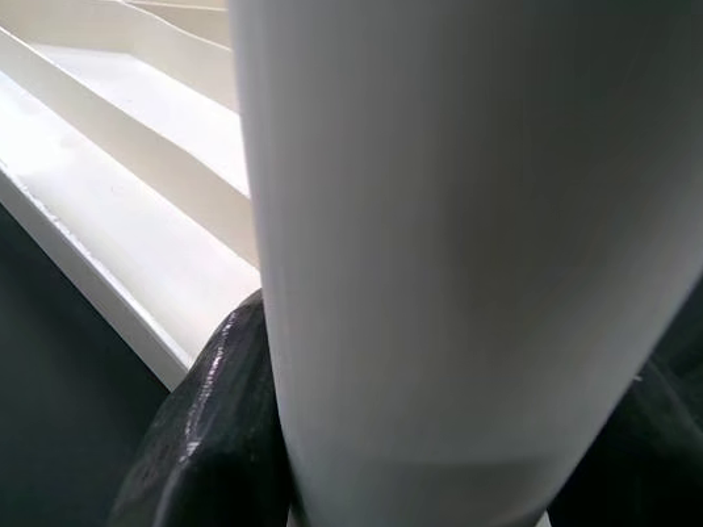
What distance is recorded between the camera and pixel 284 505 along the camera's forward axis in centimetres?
6.5

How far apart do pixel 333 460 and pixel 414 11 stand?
4.6 cm

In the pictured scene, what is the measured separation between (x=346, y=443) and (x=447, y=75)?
0.127 feet

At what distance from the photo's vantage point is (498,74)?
4.2cm

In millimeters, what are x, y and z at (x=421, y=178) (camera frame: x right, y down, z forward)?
(6, -8, 48)

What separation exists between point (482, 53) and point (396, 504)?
0.153 feet

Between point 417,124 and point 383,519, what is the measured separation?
0.143 ft

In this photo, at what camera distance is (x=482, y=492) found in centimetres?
5.7

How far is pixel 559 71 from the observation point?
41mm

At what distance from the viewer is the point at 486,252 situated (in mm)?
51

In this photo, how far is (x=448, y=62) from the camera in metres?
0.04

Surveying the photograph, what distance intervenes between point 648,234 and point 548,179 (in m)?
0.01

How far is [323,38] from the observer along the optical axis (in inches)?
1.76

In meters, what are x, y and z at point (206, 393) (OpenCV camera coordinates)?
(-0.016, 0.015, 0.061)

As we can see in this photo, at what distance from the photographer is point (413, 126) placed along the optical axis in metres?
0.04

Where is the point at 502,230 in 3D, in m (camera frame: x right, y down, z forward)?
(0.014, -0.003, 0.049)

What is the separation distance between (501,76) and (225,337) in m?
0.04

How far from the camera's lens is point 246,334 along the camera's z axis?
67 mm
